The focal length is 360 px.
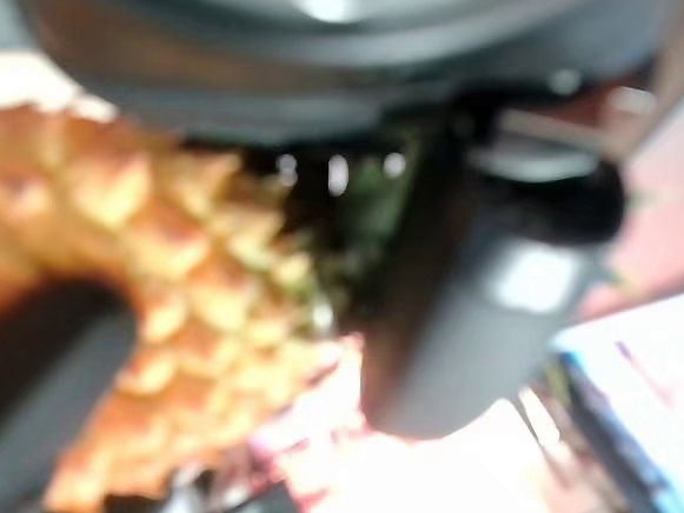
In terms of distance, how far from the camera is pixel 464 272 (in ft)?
0.192

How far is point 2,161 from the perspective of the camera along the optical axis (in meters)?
0.081

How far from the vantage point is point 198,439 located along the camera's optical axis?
0.105 m

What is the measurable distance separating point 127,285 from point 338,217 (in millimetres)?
55

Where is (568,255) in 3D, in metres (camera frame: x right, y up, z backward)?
(0.033, 0.000, -0.051)

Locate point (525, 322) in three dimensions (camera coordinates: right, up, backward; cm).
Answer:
(3.1, -1.1, -6.0)

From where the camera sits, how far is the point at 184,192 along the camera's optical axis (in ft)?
0.298

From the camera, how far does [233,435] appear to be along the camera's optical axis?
11.0 cm

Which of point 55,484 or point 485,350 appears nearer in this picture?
point 485,350

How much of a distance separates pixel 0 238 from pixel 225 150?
53mm

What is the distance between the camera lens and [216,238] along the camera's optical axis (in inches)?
3.64

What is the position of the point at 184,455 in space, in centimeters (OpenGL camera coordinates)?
(-4.8, -6.1, -10.9)

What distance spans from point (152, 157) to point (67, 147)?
0.017m

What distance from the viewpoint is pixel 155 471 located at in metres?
0.108

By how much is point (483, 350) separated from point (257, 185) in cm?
6.8

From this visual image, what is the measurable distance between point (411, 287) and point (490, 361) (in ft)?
0.068

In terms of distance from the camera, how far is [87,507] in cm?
10.6

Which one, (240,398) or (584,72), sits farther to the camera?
(240,398)

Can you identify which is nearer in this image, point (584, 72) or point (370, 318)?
point (584, 72)

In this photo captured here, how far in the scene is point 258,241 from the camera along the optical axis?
3.76 inches

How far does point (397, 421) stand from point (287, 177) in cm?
6.8
